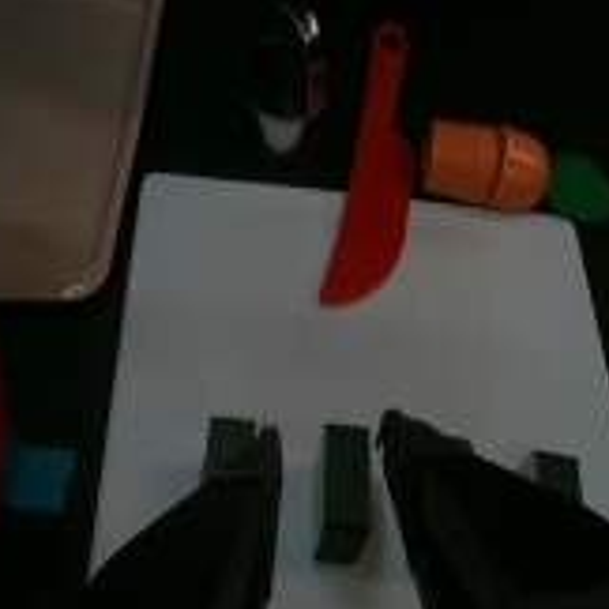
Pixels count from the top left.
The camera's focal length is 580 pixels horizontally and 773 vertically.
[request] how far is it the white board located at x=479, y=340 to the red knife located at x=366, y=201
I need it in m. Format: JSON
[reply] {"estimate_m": 0.088}
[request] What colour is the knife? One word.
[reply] Red
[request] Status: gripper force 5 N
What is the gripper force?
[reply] It is 5 N.
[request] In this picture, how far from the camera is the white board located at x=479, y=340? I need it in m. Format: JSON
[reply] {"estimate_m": 0.309}
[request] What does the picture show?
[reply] A dim view of a gripper over a white board with dark green blocks and a toy-like knife, with a tray and an orange rounded object nearby.
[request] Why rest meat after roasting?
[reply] Resting helps the meat keep its juices when it is cut.
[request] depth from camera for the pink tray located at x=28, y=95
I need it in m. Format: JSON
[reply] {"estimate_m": 0.354}
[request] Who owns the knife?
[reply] I can't tell from the photo who owns it.
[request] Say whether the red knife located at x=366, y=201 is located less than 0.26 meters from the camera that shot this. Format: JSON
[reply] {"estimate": false}
